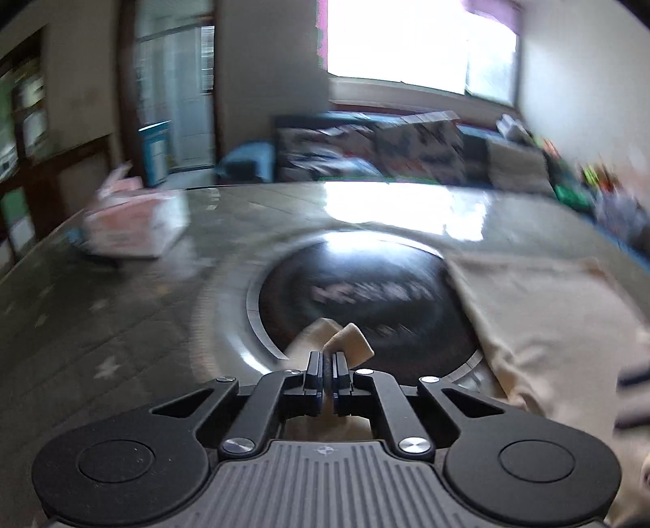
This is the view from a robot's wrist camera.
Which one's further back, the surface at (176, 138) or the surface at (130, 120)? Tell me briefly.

The farther one is the surface at (176, 138).

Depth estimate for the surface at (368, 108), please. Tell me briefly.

Close to 2.03m.

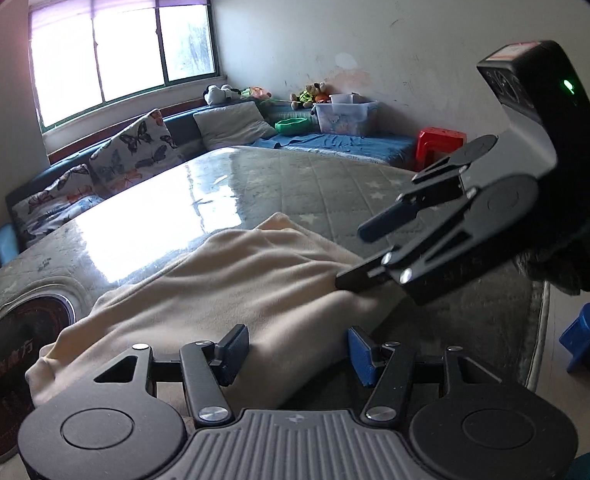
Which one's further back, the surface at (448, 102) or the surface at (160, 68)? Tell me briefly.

The farther one is the surface at (160, 68).

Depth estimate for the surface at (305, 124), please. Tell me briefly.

Close to 2.11m.

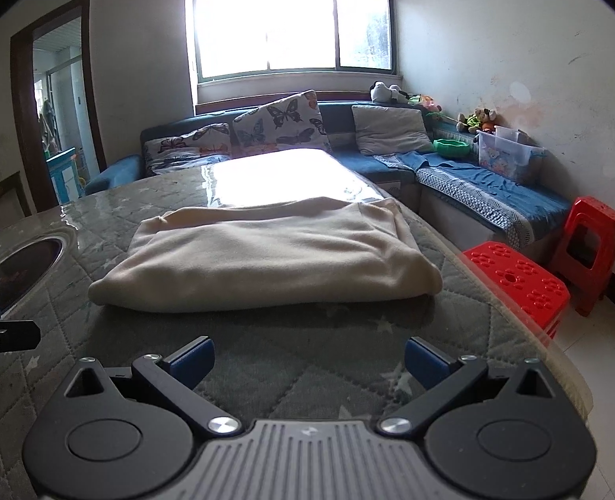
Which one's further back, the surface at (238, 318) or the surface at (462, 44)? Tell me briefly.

The farther one is the surface at (462, 44).

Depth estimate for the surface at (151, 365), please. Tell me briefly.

Close to 0.08m.

